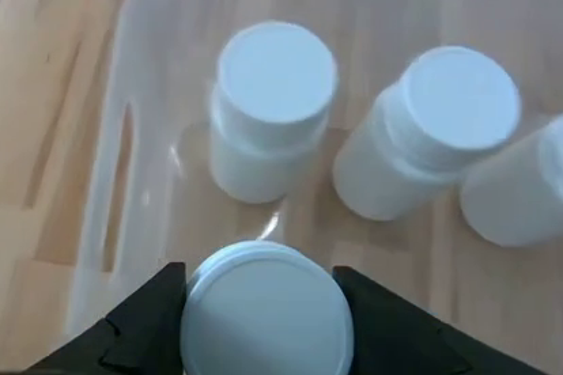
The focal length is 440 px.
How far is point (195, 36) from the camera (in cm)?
24.1
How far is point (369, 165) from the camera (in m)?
0.170
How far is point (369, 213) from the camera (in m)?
0.204
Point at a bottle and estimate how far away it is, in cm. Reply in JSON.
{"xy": [442, 118], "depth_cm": 14.1}
